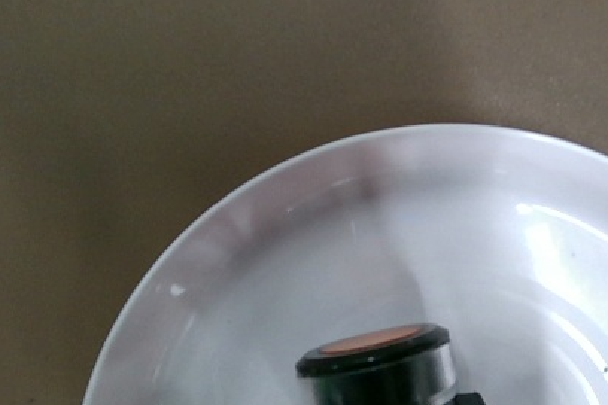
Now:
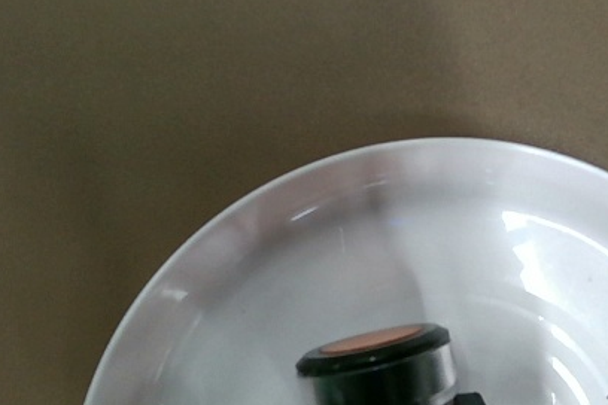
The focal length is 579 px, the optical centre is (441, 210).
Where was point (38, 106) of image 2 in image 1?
[61, 36]
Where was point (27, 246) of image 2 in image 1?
[57, 178]
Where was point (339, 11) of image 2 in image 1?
out of view
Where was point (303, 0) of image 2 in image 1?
out of view
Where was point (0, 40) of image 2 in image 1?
out of view
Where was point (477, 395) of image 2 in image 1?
on the gripper
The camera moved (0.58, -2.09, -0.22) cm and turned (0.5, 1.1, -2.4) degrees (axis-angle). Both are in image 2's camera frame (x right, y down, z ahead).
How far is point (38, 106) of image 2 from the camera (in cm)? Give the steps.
Same point in image 1: (61, 36)
Lens distortion: too large to triangulate
Estimated depth ≈ 15.1 cm
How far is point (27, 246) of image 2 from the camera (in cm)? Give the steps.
Same point in image 1: (57, 178)
Lens distortion: small
With the camera's turn undone = (57, 178) rotated by (-0.5, -1.1, 2.4) degrees = (43, 166)
Disparity in y = 166 − 246 = -80 px
Pixels from centre = 166 − 210 = -44 px
Depth = (focal length × move down − pixels from centre × move ahead) ÷ disparity = (579 × (-2.09) − (-44) × (-0.22)) ÷ (-80) = (-1210.11 − 9.68) ÷ (-80) = -1219.79 ÷ (-80) = 15.2 cm
